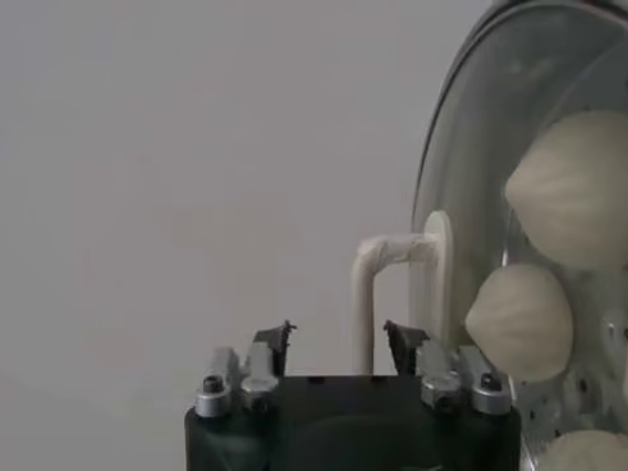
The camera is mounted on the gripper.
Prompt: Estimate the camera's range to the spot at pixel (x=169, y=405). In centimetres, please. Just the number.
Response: 51.3

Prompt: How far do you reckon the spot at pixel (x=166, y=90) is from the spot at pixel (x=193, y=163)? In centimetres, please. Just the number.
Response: 9.6

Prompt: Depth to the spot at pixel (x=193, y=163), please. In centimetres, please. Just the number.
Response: 51.8

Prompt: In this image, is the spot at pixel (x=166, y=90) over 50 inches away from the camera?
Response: Nope

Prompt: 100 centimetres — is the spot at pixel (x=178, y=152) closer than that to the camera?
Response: Yep

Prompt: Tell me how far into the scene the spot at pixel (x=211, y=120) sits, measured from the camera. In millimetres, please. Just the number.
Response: 520

